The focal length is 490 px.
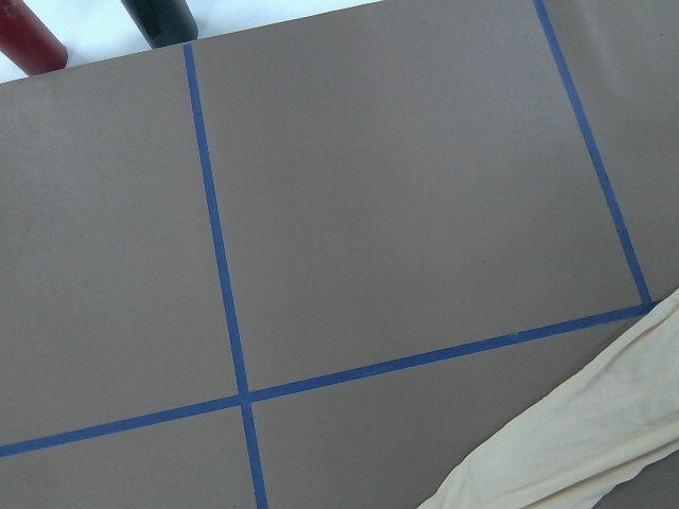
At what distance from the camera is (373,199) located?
0.508 metres

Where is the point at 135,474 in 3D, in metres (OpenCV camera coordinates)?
(-0.189, 0.201, 0.456)

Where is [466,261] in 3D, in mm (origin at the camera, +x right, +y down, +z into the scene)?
(125, 4, 491)

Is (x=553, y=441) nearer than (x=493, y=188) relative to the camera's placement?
Yes

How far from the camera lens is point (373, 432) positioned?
458 millimetres

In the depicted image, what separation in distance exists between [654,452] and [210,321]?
1.405 ft

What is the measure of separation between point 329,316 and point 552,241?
234mm

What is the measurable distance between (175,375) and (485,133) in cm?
39.9

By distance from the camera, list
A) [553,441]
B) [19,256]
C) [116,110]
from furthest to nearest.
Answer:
[116,110] > [19,256] > [553,441]

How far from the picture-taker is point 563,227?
496mm

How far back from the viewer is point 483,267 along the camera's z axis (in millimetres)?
489

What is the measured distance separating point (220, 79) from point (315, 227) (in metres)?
0.202

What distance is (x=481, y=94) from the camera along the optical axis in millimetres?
530

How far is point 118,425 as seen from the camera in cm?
46.6

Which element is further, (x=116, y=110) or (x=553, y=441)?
(x=116, y=110)

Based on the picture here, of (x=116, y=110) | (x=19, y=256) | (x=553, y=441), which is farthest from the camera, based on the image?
(x=116, y=110)

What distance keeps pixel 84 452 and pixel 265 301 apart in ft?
0.716

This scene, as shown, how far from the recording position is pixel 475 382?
465mm

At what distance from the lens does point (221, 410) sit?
466 mm

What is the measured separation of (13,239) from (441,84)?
18.92 inches

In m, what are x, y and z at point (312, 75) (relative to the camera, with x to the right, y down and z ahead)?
(-0.030, -0.199, 0.541)

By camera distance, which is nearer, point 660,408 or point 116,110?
point 660,408

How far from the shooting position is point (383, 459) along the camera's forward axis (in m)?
0.452
